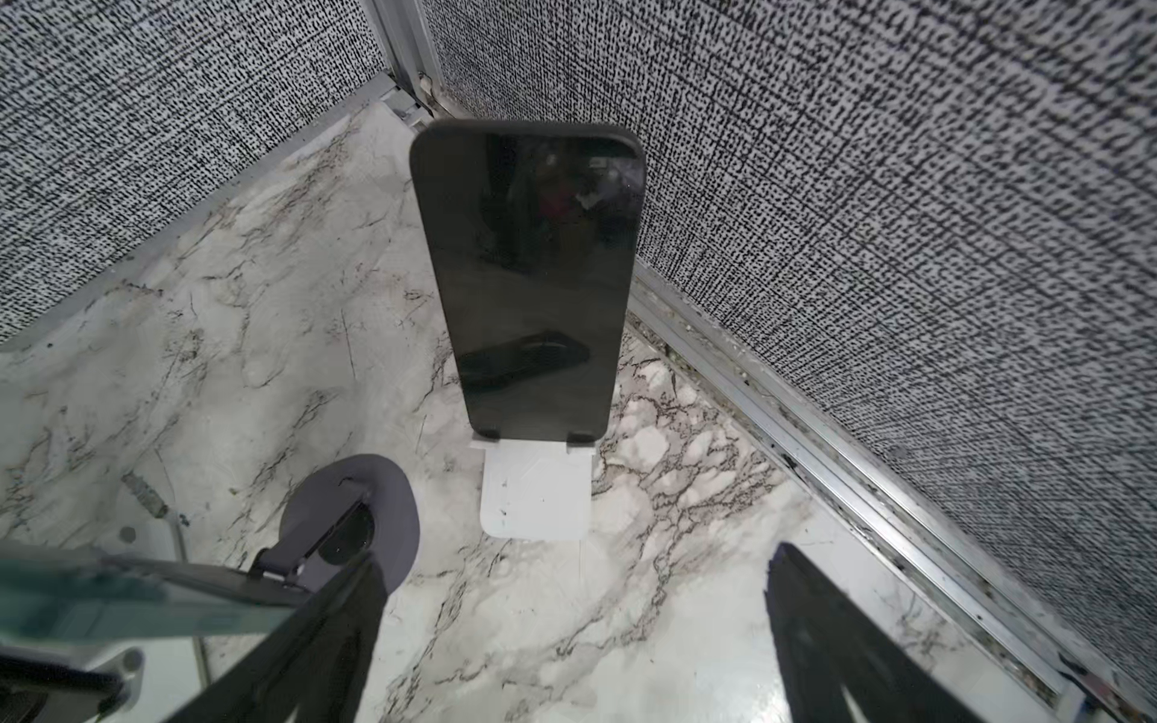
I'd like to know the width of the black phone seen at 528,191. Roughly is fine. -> 0.07 m
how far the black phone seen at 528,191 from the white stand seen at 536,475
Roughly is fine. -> 0.17 m
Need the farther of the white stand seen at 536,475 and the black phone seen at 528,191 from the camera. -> the white stand
